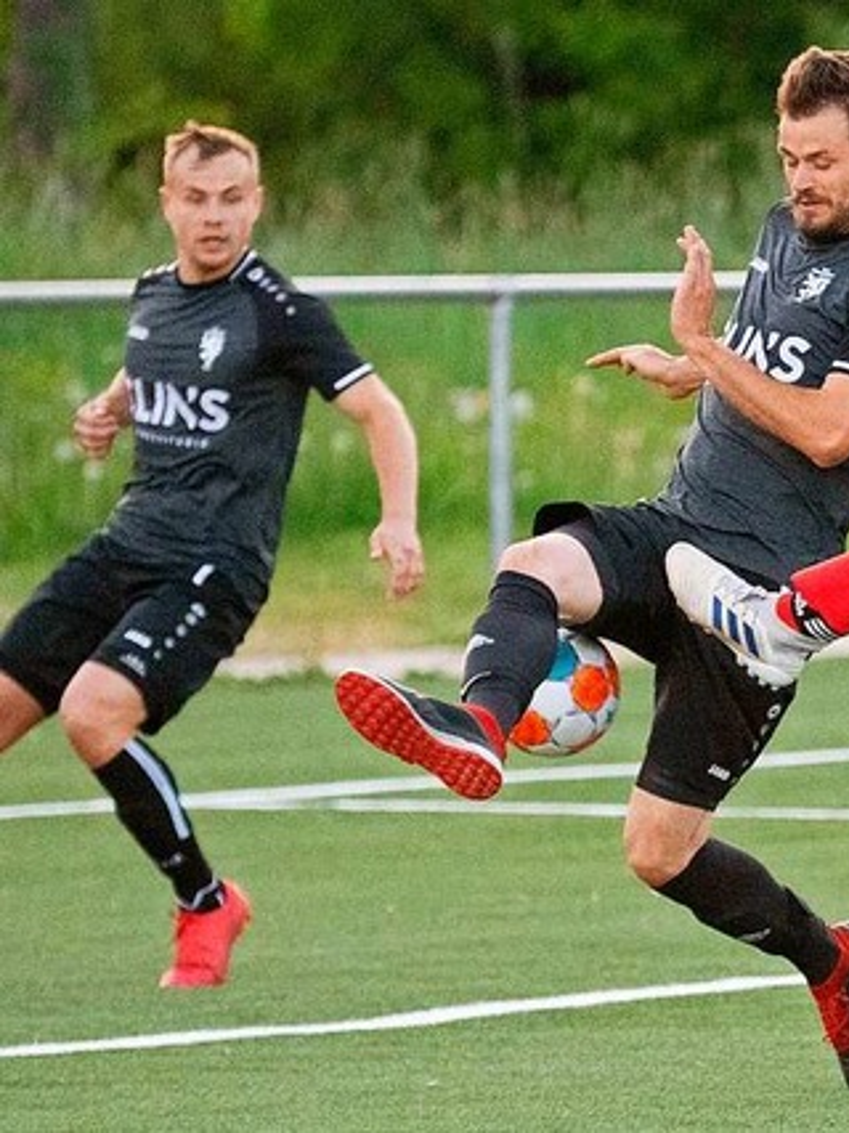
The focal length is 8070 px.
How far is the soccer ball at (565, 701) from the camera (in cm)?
1630.5
